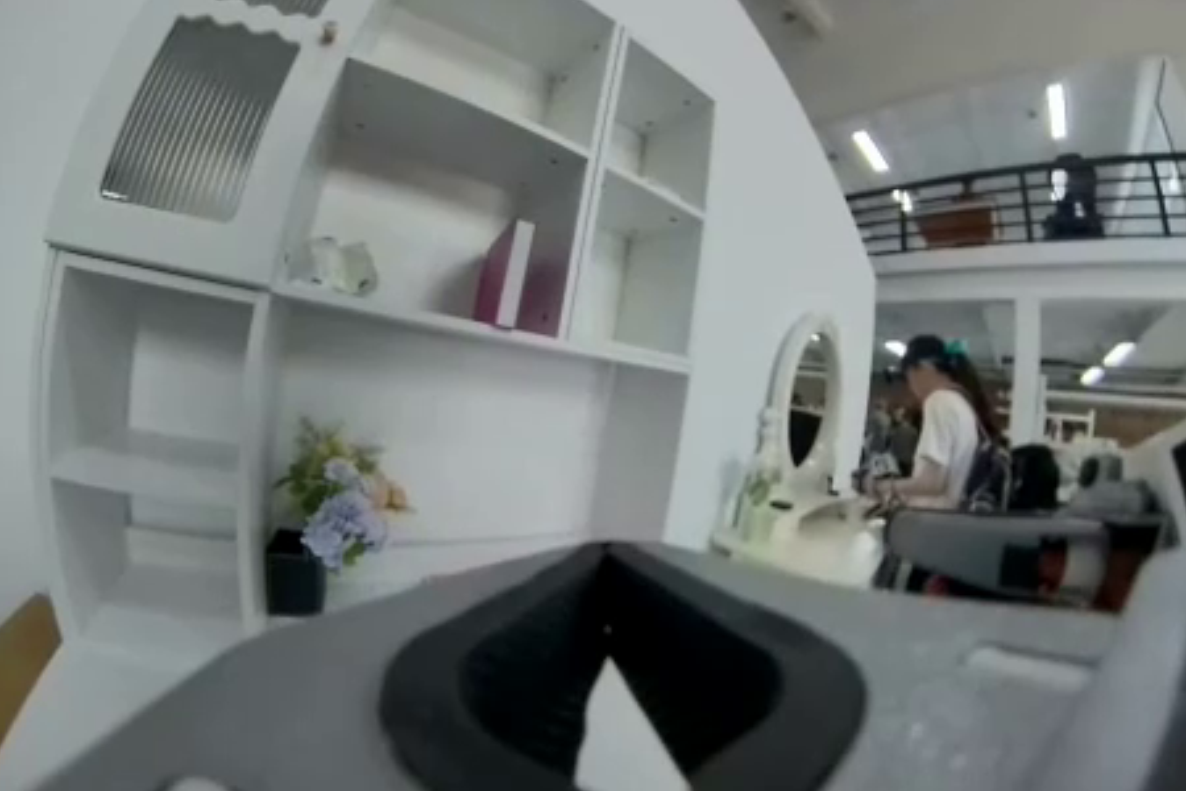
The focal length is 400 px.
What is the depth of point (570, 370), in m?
0.915
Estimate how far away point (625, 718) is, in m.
0.865
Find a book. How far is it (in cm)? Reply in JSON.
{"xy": [507, 262], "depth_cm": 55.6}
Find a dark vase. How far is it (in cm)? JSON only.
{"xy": [296, 581], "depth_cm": 50.1}
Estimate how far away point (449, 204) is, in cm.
73.8
